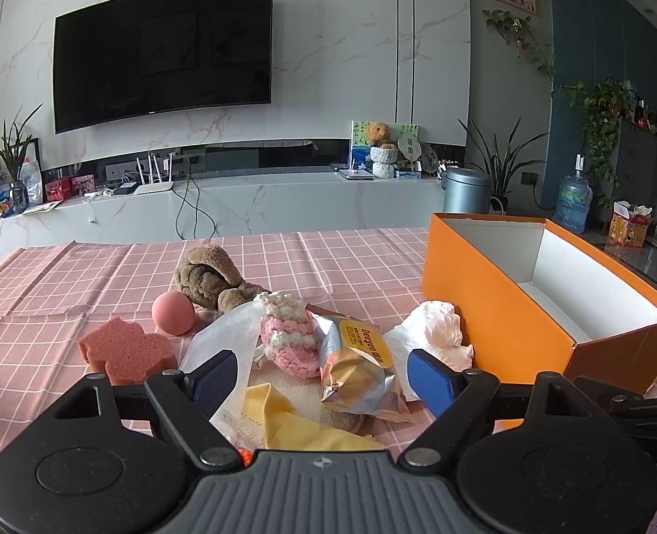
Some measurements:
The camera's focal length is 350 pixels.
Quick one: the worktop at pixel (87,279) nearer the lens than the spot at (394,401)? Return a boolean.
false
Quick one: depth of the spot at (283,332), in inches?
The depth is 12.2 inches.
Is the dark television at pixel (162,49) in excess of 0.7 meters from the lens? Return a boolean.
true
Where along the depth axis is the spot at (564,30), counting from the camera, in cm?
Depth: 165.4 centimeters.
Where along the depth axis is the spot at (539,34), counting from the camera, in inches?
Its depth is about 66.4 inches.
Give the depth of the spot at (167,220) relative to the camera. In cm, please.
Somewhere near 156.1 centimeters.
